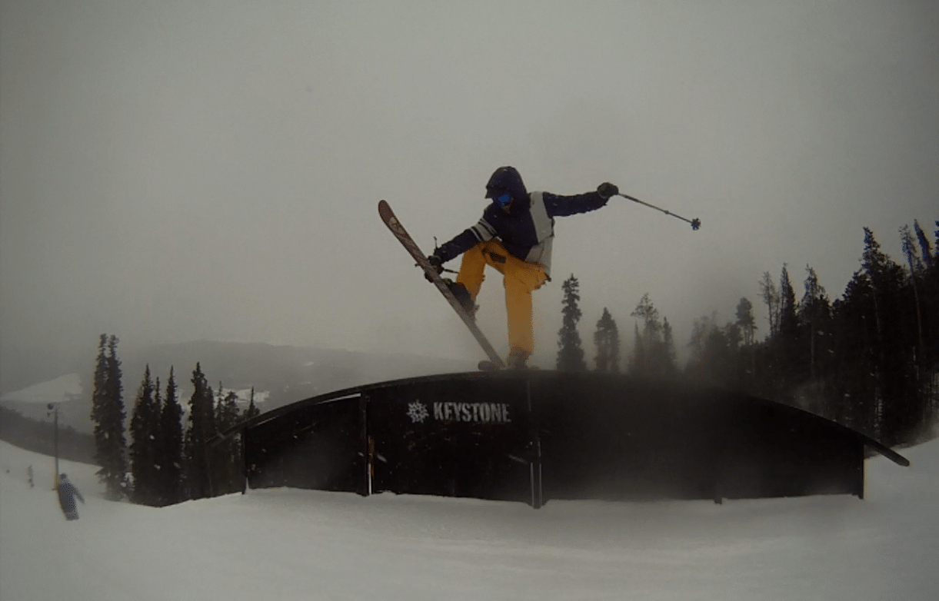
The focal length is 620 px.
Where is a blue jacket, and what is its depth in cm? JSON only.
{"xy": [522, 224], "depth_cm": 475.9}
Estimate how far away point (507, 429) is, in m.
4.085
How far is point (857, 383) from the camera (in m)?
4.415
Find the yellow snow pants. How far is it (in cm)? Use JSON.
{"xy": [512, 283], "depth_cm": 481.4}
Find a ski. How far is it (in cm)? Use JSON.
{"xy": [441, 284], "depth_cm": 482.5}
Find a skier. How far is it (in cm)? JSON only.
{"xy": [514, 249], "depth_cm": 483.6}
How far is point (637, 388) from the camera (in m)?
3.800
